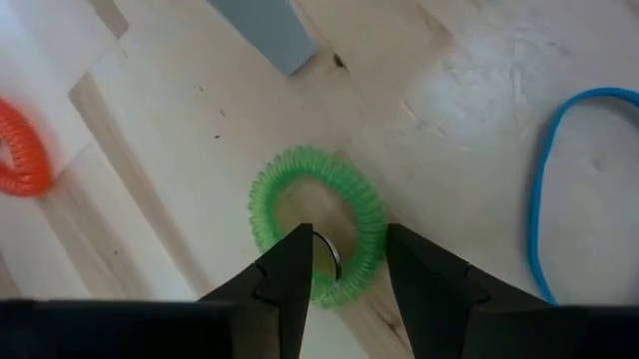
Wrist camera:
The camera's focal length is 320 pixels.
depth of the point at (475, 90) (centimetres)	10.4
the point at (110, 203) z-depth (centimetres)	13.9
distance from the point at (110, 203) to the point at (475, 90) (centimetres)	15.0
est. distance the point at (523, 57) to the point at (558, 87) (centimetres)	1.4
